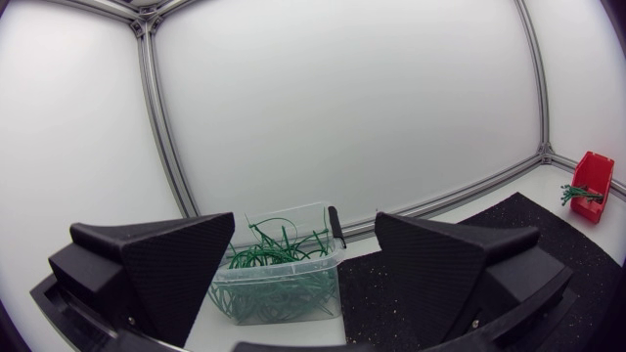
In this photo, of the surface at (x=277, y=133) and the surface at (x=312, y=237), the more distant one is the surface at (x=277, y=133).
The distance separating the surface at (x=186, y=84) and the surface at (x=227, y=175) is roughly 27.6 centimetres.
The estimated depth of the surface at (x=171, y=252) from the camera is 6.2 centimetres.
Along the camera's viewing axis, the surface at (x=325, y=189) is 57.4 centimetres out.
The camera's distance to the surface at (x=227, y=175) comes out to 57.0 centimetres.
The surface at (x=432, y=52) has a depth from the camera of 48.4 centimetres.
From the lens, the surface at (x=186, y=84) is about 51.6 centimetres away.
